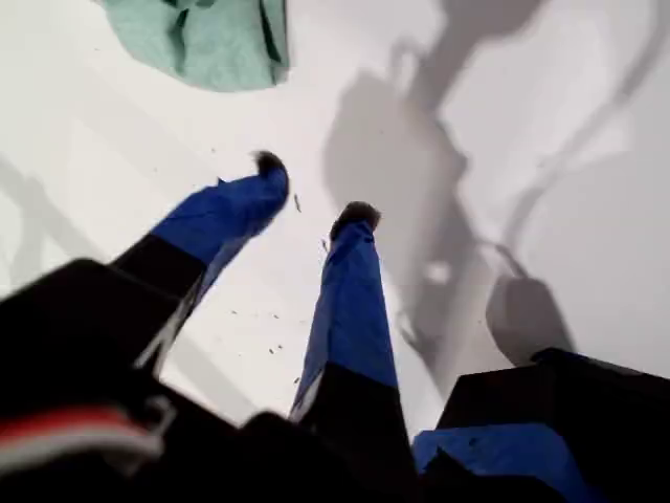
How far is pixel x=619, y=65 from me, looking through this camera?
A: 15in B: 27in C: 9in D: 5in
C
Need to know how much deeper pixel x=87, y=21 is than pixel x=517, y=214.
A: 3in B: 6in
A
how far between pixel x=456, y=150 and pixel x=232, y=329
A: 3in B: 7in C: 2in D: 4in
B
Distance between pixel x=517, y=214 and pixel x=170, y=99 please
A: 36in B: 8in C: 4in D: 17in
B
distance from camera to pixel x=232, y=329?
A: 19in B: 14in
B
